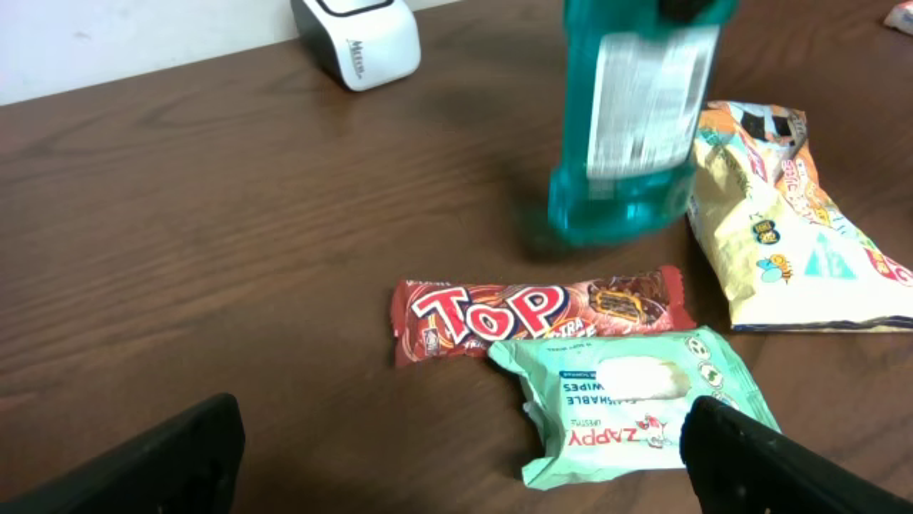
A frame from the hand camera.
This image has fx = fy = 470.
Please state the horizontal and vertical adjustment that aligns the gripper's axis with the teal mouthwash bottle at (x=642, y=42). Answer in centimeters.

7.5 cm to the right and 6.9 cm up

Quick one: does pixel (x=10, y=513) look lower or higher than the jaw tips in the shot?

lower

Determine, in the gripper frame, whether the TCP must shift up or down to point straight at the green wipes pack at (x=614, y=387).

down

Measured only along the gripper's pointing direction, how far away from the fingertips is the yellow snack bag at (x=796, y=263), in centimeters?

approximately 14.9 cm

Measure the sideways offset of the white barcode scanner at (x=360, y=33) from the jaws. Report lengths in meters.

0.089 m to the left

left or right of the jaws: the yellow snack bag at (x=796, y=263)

right

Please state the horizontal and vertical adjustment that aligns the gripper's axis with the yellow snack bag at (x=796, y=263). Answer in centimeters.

18.1 cm to the right and 3.8 cm down

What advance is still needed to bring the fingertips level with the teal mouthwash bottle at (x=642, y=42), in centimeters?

approximately 13.5 cm

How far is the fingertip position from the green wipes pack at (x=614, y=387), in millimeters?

approximately 137 mm

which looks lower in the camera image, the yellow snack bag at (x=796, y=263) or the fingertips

the fingertips

